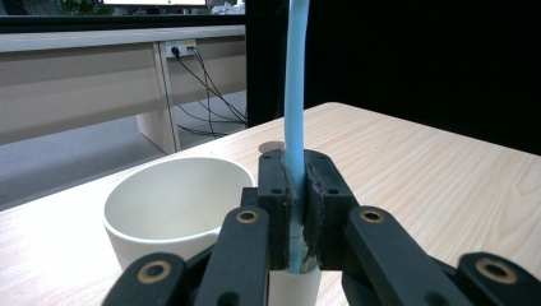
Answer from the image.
How far is the surface at (181,50) from me, looking through this camera? About 53.3 inches.
Determine whether the surface at (264,128) or the surface at (171,172) is closer to the camera. The surface at (171,172).
What's the distance to the light blue stick at (295,89) from the camera position? About 3.5 inches.
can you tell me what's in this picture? a black gripper is holding a light blue stick over a light wood-look table, with a white cup to its left and another desk with cables in the background.
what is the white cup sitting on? the white cup is on a light wood-look table.
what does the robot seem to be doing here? it seems to be gripping a light blue stick, maybe to move it into or out of something.
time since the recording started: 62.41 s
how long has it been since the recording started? it's been 62.41 s since the recording started.
